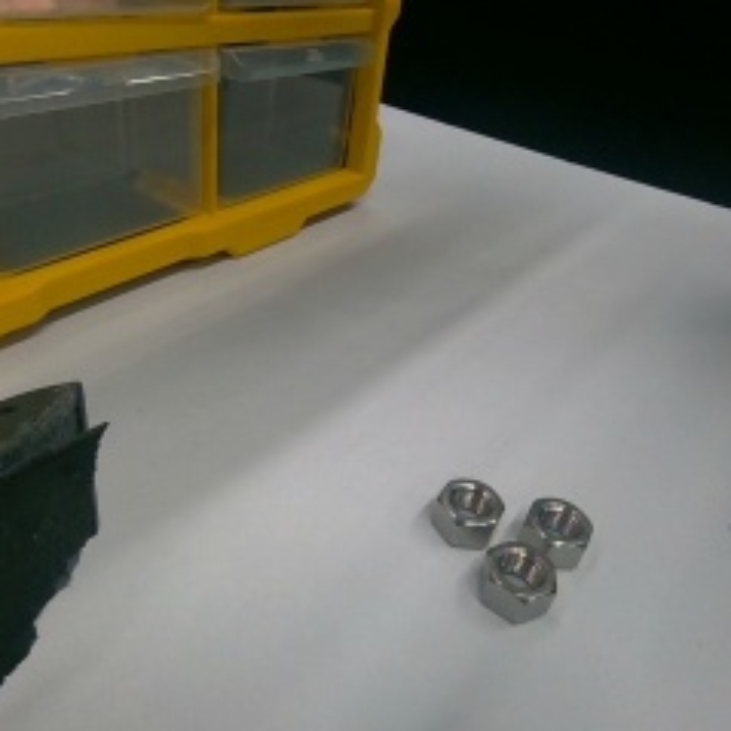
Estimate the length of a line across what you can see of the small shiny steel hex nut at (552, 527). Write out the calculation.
Physical size ≈ 2.1 cm
Edges: (528, 511), (586, 550)
Size in the image = √((586 − 528)² + (550 − 511)²) = 70 px
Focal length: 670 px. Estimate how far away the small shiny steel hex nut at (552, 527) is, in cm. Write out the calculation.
Depth = focal length × physical size ÷ size in the image = 670 × 2.1 ÷ 70 = 20.1 cm
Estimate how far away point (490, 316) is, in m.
0.35
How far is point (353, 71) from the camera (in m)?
0.39
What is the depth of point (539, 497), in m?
0.24
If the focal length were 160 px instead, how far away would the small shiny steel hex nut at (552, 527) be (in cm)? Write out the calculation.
Depth = focal length × physical size ÷ size in the image = 160 × 2.1 ÷ 70 = 4.8 cm
